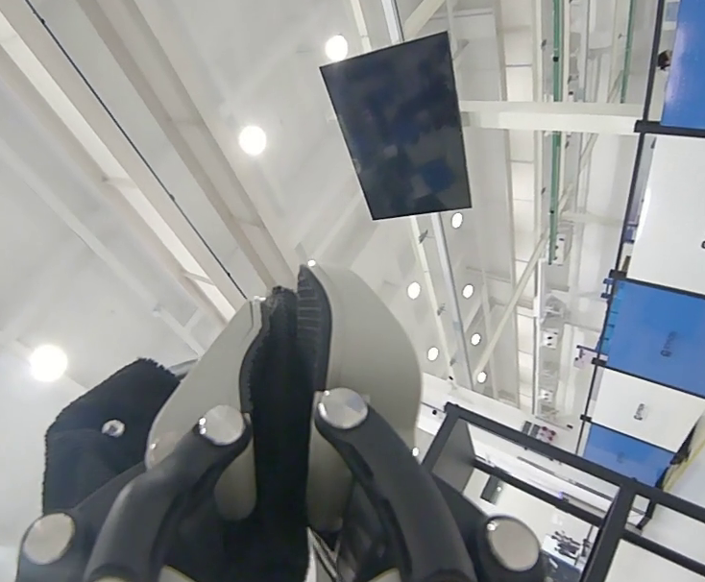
**Compute the depth of pixel (579, 60) in camera coordinates. Report lengths in meters.**
5.66 m.

**what is distance of pixel (257, 194) to the camera
Report lengths in meters.**
4.39 m.

**Depth comparison between pixel (158, 579) and pixel (668, 230): which is farther?**
Pixel (668, 230).

